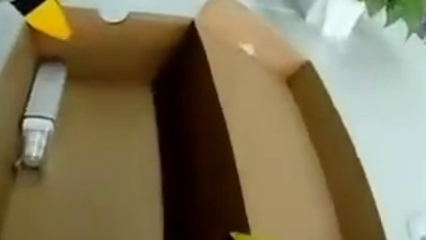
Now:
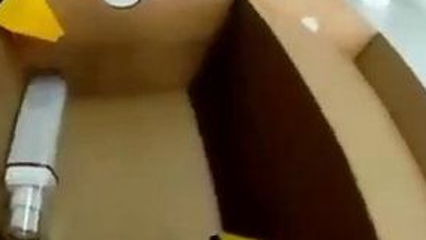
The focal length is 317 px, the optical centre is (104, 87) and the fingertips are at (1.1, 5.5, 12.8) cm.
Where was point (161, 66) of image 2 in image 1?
[134, 66]
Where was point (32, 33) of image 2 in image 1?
[50, 32]
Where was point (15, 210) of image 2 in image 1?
[28, 145]
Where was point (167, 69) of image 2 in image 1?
[138, 69]
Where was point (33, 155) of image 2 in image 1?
[43, 111]
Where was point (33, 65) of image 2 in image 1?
[45, 51]
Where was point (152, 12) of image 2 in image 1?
[132, 29]
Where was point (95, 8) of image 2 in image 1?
[94, 21]
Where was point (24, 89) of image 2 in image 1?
[37, 67]
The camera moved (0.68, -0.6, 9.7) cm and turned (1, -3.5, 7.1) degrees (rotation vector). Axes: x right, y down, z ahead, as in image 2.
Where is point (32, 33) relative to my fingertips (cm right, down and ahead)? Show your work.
Match in image 1: (50, 32)
Lens distortion: small
Corrected for the turn = (50, 32) rotated by (-1, 3.5, -7.1) degrees = (64, 44)
Disparity in x = 64 - 32 = 32 px
Pixels from centre = 64 - 104 = -40 px
Depth = (focal length · move right - pixels from centre · move ahead) / disparity = (317 · 0.68 - (-40) · 9.7) / 32 = (215.56 - (-388)) / 32 = 603.56 / 32 = 18.9 cm
Right of the camera ≈ -4.5 cm
Down from the camera ≈ -3.3 cm
From the fingertips = (right, down, depth) - fingertips = (-4.5, -3.3, 18.9) - (1.1, 5.5, 12.8) = (-5.6, -8.8, 6.1) cm
Between the fingers? no
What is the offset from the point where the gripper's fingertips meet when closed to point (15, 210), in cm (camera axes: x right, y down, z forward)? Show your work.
Match in image 1: (28, 145)
Lens distortion: too large to triangulate
Depth by eye ≈ 15.4 cm
Right of the camera ≈ -4.7 cm
Down from the camera ≈ 6.5 cm
From the fingertips = (right, down, depth) - fingertips = (-4.7, 6.5, 15.4) - (1.1, 5.5, 12.8) = (-5.8, 1.0, 2.6) cm
Between the fingers? no
